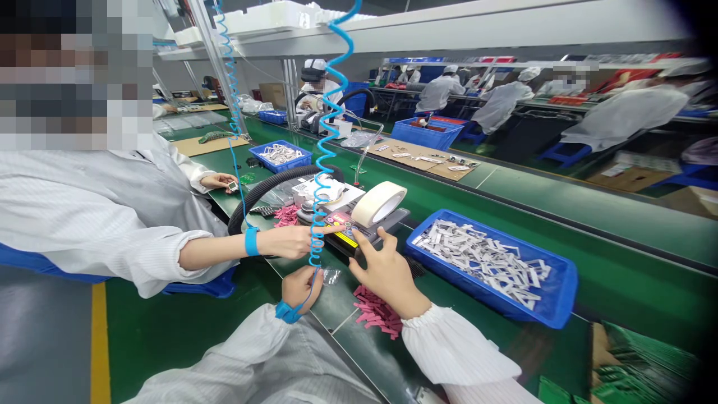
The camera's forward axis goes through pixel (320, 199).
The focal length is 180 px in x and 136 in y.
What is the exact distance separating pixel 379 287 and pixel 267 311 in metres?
0.21

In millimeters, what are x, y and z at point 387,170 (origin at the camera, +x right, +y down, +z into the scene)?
(288, -167, 752)

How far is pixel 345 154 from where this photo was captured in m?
1.05

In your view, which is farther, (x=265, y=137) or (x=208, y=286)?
(x=265, y=137)

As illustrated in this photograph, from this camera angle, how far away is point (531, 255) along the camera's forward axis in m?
0.37

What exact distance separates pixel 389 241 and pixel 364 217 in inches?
2.54

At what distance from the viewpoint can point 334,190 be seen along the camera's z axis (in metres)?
0.41

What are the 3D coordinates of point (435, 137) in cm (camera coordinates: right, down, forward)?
(111.1, -79.8, 168.6)

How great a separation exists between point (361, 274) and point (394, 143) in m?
0.98

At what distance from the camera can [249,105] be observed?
1.75 metres

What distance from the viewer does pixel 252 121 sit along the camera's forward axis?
1385mm

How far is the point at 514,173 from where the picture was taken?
77.4cm

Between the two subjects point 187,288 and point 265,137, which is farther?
point 265,137

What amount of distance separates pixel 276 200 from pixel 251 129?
117.1cm

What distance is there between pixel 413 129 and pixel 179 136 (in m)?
2.03

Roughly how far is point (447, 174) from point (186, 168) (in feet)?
3.39

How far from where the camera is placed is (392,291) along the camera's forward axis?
0.817 feet

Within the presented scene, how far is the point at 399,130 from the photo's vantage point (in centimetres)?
186.4

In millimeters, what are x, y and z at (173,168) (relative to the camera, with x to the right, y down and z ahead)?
(-454, -126, 539)

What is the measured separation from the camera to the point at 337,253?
16.77 inches
